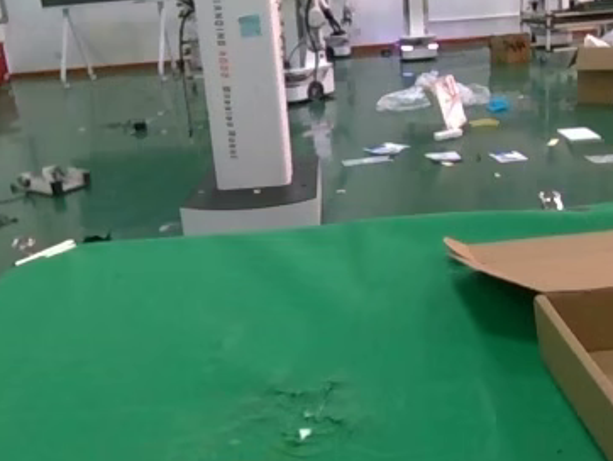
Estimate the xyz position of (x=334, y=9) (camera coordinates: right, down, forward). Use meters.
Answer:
(0.258, -2.024, 5.980)

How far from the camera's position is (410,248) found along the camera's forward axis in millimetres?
722

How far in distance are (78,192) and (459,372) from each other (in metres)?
3.352

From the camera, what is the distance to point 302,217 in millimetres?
2271

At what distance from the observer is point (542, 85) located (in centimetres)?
481.8

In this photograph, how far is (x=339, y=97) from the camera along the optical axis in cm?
497.2

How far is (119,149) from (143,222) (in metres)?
1.292

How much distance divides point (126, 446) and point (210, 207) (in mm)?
1879

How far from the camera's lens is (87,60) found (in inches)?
252.46

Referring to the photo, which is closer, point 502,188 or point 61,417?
point 61,417

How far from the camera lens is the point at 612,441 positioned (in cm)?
38.4

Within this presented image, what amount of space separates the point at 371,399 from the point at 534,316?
0.535 feet

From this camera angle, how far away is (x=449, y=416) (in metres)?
0.463

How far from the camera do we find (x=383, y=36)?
6.227 metres

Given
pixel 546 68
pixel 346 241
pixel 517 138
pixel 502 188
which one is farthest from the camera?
pixel 546 68

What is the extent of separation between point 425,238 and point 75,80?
20.817 feet

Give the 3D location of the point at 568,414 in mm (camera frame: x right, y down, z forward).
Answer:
(177, 124, 449)

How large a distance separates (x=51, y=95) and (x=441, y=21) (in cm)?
366.8

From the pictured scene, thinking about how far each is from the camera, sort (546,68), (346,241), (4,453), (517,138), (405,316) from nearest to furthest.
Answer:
(4,453) → (405,316) → (346,241) → (517,138) → (546,68)

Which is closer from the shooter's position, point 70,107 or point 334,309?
point 334,309

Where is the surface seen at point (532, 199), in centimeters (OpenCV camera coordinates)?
(100.4, -14.0, 291.2)

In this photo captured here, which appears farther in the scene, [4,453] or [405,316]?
[405,316]

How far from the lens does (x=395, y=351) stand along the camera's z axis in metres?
0.543
